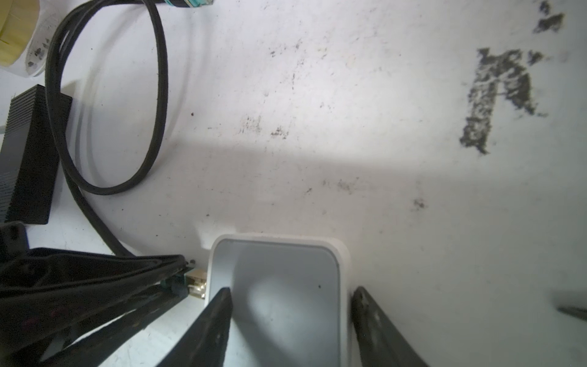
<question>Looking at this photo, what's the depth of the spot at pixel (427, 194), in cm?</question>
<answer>Estimated at 9.4 centimeters.</answer>
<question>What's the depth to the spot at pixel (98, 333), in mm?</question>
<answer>Looks like 97 millimeters.</answer>
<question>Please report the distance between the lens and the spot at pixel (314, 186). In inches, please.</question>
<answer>About 4.5 inches.</answer>
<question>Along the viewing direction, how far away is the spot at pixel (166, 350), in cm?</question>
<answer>It's 13.4 centimeters away.</answer>
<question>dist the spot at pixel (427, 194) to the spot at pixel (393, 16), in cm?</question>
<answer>~9.4 centimeters</answer>
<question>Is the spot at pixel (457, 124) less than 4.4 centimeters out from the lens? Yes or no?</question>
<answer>no</answer>
